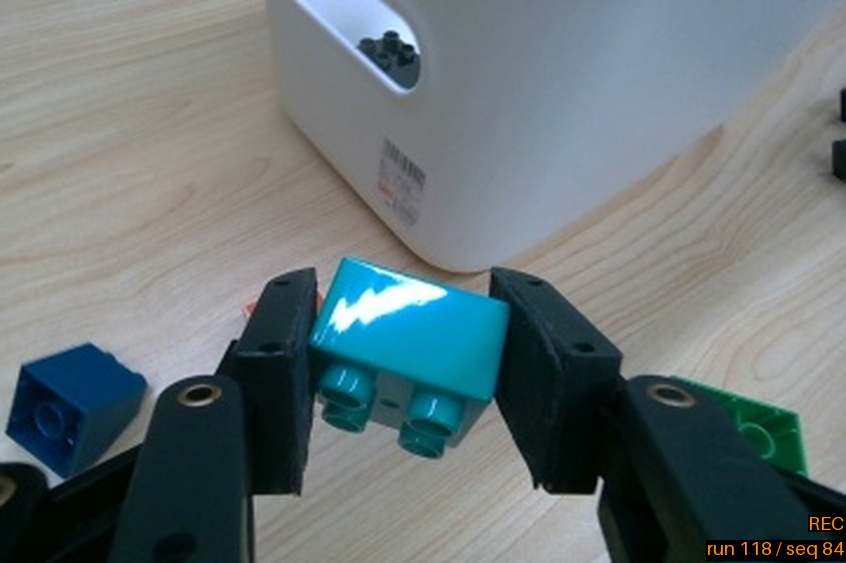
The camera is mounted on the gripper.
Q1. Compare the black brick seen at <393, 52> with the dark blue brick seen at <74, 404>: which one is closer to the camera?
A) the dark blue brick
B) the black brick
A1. A

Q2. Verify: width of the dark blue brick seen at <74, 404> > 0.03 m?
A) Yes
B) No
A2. A

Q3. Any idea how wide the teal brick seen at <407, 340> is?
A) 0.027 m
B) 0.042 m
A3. A

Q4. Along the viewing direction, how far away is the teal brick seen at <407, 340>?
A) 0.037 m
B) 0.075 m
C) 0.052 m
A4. B

